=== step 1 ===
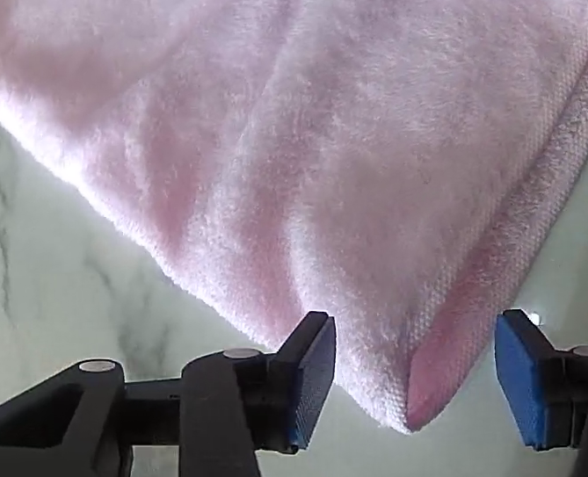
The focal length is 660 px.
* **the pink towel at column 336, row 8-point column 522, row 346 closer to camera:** Point column 522, row 346.
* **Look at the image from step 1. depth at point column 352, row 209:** 7.7 inches.
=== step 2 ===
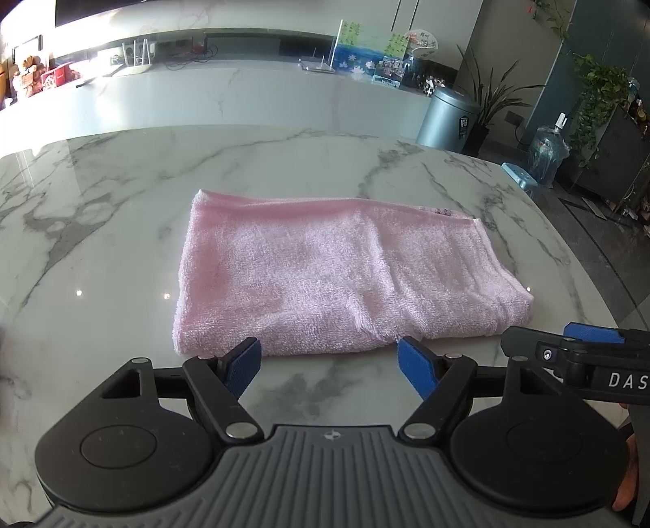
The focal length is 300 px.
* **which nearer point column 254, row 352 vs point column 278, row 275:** Point column 254, row 352.
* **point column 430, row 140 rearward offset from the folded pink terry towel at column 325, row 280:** 41.6 inches.
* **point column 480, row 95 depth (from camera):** 51.9 inches.
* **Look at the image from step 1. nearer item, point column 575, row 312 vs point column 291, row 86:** Point column 575, row 312.
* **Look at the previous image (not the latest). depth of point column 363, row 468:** 7.5 inches.
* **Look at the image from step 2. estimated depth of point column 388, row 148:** 18.7 inches.
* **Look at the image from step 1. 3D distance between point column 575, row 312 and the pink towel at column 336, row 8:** 5.1 inches.
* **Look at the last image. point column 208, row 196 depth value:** 9.9 inches.
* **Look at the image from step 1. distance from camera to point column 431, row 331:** 6.9 inches.
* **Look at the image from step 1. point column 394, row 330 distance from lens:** 7.0 inches.
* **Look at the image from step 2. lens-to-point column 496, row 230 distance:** 15.0 inches.
